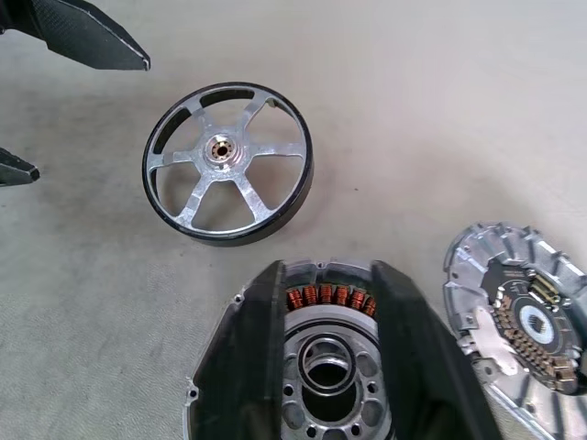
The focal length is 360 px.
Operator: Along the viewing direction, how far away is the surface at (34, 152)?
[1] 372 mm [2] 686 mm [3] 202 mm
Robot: [3]
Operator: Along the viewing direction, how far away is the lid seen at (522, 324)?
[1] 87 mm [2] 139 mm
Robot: [2]
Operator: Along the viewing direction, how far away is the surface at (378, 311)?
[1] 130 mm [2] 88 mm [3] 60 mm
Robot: [2]
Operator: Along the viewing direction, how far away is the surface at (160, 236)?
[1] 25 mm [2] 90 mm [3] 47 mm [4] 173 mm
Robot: [4]
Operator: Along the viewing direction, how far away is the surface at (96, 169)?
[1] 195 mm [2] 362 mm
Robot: [1]
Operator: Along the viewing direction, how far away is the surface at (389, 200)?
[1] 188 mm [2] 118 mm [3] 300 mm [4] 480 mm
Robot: [1]
